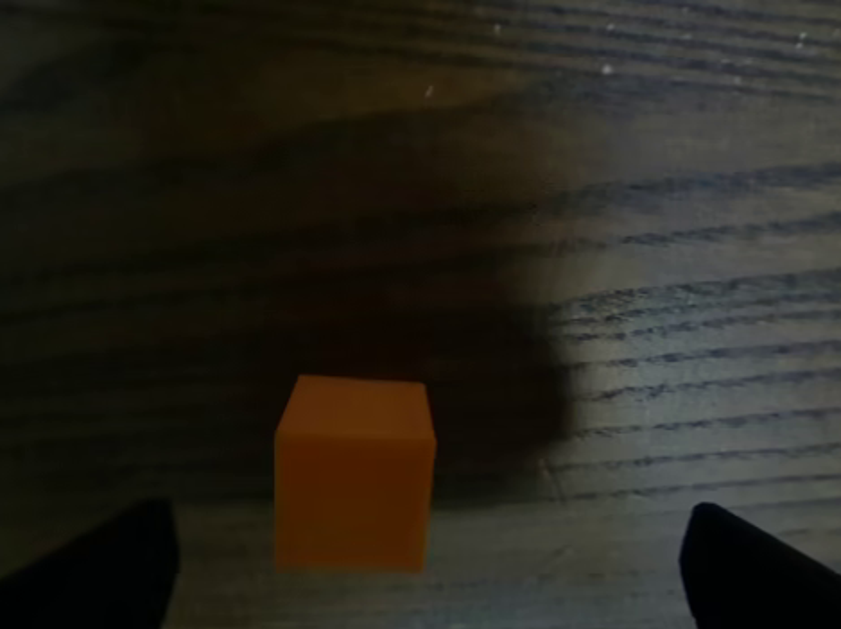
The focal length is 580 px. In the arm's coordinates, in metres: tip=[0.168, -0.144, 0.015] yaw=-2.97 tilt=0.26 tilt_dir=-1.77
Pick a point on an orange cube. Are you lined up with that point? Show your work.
Orange cube: pixel (354, 470)
Spot straight below the gripper: (423, 537)
Error right in the picture ≈ -0.011 m
Error up in the picture ≈ 0.012 m
Picture right, in the arm's axes = (cos(yaw), sin(yaw)) = (cos(-2.97), sin(-2.97)) = (-0.985, -0.171)
Picture up, in the arm's axes = (-sin(yaw), cos(yaw)) = (0.171, -0.985)
Move = error right * picture right + error up * picture up = -0.011 * (-0.985, -0.171) + 0.012 * (0.171, -0.985) = (0.013, -0.010) m
Goal = tip + move = (0.168, -0.144) + (0.013, -0.010) = (0.181, -0.154) m
Distance to move = sqrt(0.013^2 + (-0.010)^2) = 0.016 m
Lined up (within 0.02 m)? 0.016 < 0.02, so yes
